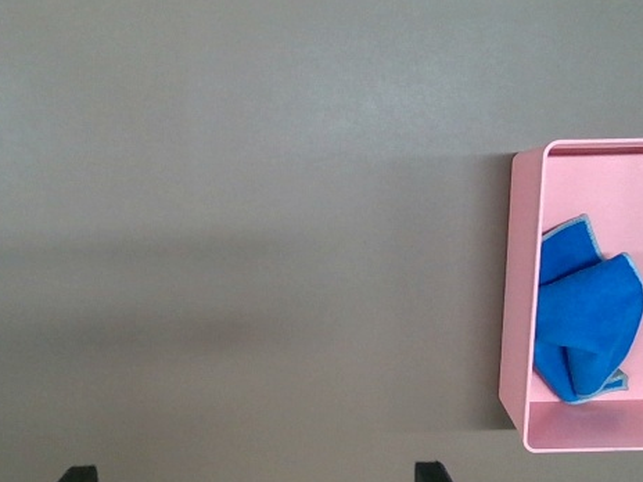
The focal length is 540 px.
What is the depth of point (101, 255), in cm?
63.1
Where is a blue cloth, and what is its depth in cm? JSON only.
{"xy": [591, 295], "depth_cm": 57.6}
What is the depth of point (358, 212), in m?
0.615
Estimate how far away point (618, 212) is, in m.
0.609
